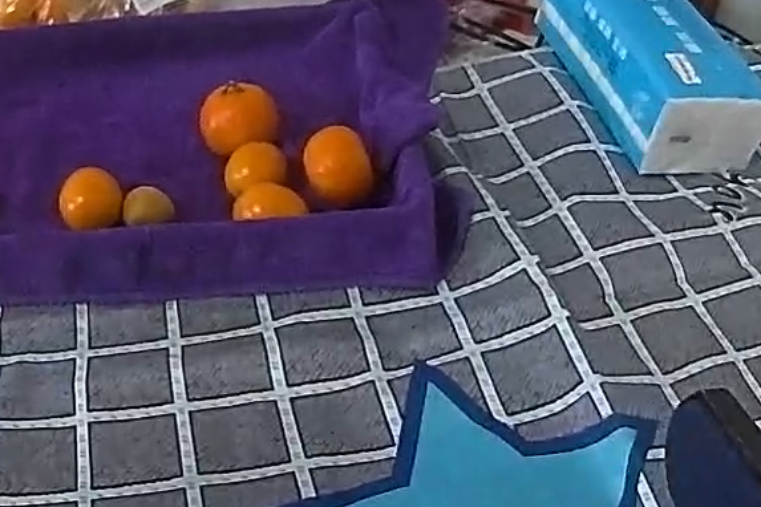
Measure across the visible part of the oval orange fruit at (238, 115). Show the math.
True size ≈ 4.3 cm
Opposite edges: (199, 129), (275, 104)
Apparent size = √((275 - 199)² + (129 - 104)²) = 80 px
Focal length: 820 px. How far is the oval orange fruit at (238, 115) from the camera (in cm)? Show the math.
Depth = focal length × true size / apparent size = 820 × 4.3 / 80 = 44.1 cm
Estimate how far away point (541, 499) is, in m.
0.28
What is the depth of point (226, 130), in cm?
43.4
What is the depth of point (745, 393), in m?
0.32
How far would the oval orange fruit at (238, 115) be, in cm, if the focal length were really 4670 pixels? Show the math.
Depth = focal length × true size / apparent size = 4670 × 4.3 / 80 = 251.0 cm
